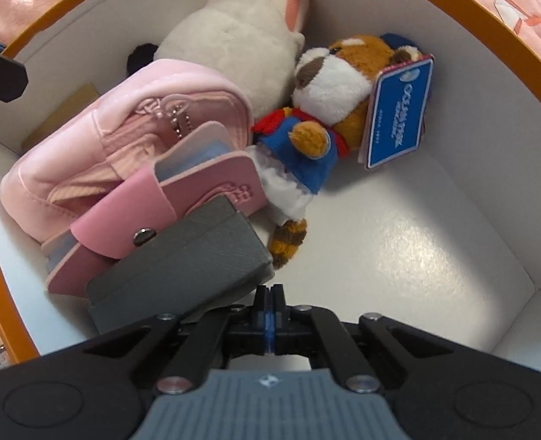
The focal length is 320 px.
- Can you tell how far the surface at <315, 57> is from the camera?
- About 0.146 m from the camera.
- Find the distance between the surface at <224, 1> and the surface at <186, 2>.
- ~0.034 m
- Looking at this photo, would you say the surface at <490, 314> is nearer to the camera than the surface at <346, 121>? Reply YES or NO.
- NO
